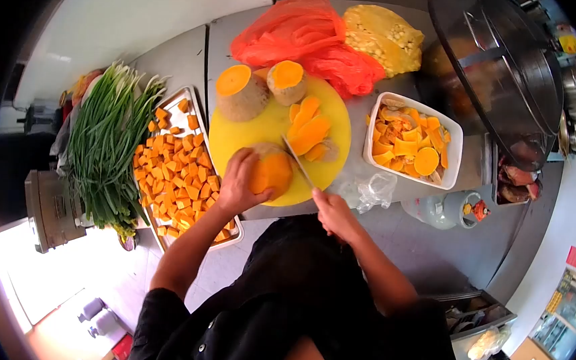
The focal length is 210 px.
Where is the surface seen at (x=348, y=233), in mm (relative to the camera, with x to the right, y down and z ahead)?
(118, 104, 385)

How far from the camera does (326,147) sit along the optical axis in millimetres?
560

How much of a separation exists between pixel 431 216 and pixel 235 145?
1.055 meters

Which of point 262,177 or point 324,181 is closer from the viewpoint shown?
point 262,177

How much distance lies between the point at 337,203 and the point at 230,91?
0.374 metres

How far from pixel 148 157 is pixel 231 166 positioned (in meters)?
0.459

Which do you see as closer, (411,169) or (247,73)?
(247,73)

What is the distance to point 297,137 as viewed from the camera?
55.6cm

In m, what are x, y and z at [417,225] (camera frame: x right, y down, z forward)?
(1.006, 0.346, 1.352)

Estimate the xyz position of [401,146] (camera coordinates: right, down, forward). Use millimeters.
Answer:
(306, -94, 494)

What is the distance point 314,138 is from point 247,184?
22.9cm

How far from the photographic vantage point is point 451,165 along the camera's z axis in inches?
20.17

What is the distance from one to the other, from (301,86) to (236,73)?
174 millimetres

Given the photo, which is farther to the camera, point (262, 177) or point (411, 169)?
point (411, 169)

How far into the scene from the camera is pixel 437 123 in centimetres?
50.0

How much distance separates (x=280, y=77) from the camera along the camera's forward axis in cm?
45.8

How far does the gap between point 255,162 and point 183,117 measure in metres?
0.420

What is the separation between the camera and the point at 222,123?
1.909 feet

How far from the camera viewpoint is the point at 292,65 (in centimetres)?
45.8

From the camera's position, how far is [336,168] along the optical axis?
576mm

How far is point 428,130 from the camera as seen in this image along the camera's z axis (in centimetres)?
49.5
